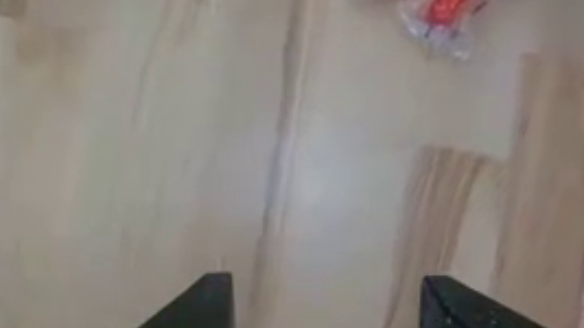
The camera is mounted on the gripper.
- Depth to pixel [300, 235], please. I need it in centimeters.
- About 28.8 cm from the camera.
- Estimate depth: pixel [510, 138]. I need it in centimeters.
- Around 30.9 cm.
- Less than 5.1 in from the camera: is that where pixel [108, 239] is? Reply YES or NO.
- NO.
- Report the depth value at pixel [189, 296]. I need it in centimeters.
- Close to 9.5 cm.
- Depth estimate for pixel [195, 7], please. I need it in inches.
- Pixel [195, 7] sits about 11.4 in away.
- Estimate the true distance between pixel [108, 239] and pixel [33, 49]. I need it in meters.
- Best guess: 0.080 m.
